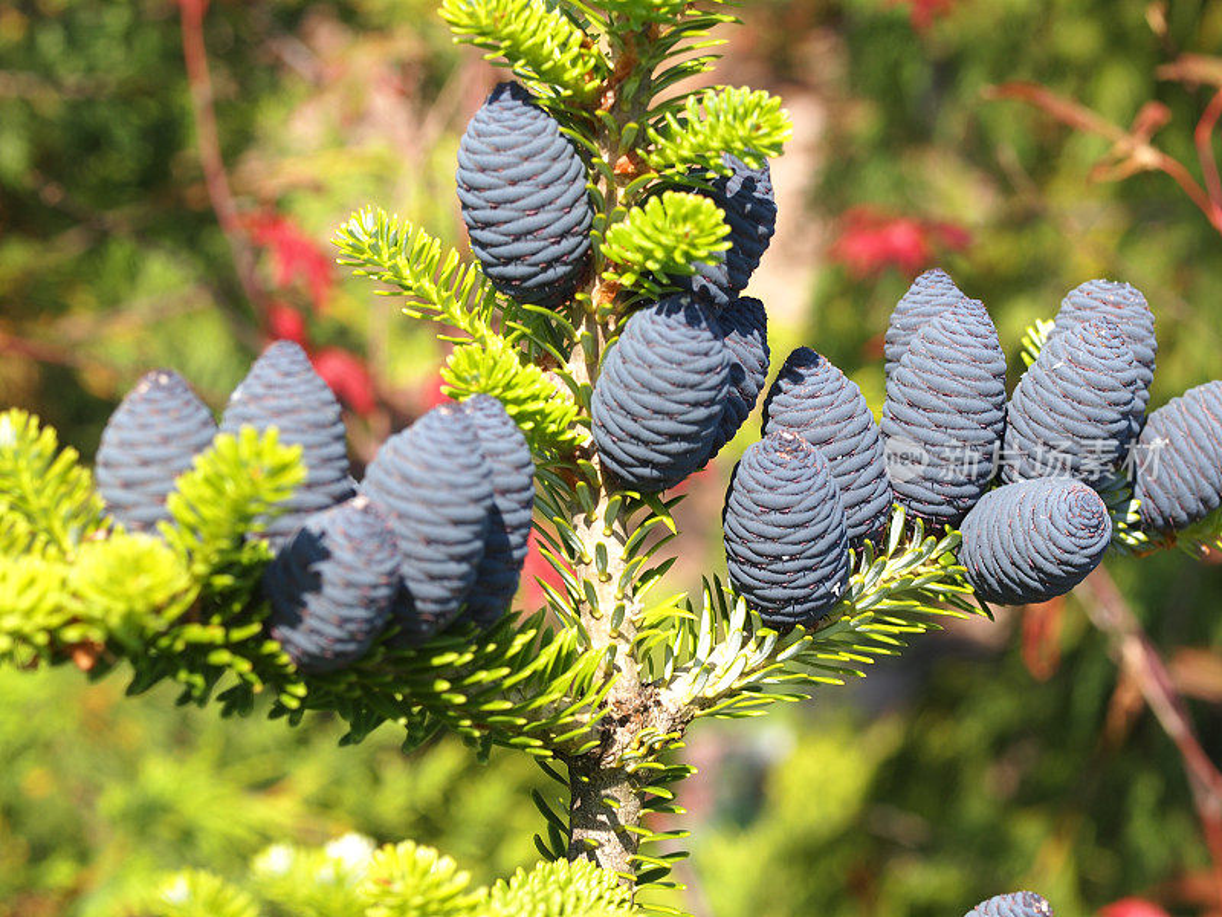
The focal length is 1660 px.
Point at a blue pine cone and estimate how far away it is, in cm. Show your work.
Position in the image: (434, 515)
Endpoints: (431, 635), (434, 408)
Size in the image = sqrt((434 - 431)^2 + (635 - 408)^2) = 227 px
True size: about 5.6 cm
Depth = focal length * true size / size in the image = 1660 * 5.6 / 227 = 41.0 cm
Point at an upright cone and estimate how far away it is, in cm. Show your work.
Position in the image: (150, 448)
Endpoints: (121, 521), (181, 376)
Size in the image = sqrt((181 - 121)^2 + (521 - 376)^2) = 157 px
True size: about 3.9 cm
Depth = focal length * true size / size in the image = 1660 * 3.9 / 157 = 41.2 cm
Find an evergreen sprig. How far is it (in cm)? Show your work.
Position in the image: (720, 130)
Endpoints: (653, 144), (788, 116)
Size in the image = sqrt((788 - 653)^2 + (144 - 116)^2) = 138 px
True size: about 3.7 cm
Depth = focal length * true size / size in the image = 1660 * 3.7 / 138 = 44.5 cm
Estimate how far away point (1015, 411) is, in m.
0.51
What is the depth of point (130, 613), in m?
0.38
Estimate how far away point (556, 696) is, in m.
0.46
